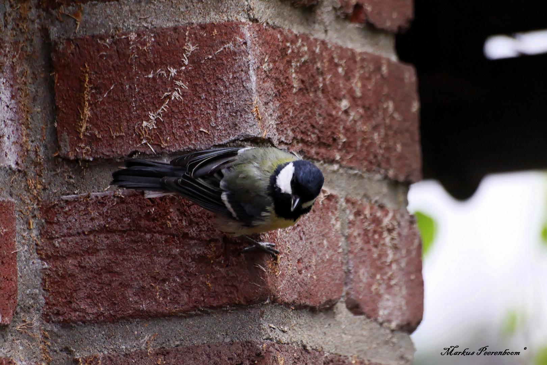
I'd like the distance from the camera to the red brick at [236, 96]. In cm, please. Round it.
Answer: 53 cm.
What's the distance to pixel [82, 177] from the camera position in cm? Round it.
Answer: 54 cm.
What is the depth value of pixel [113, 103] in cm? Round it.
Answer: 54 cm.
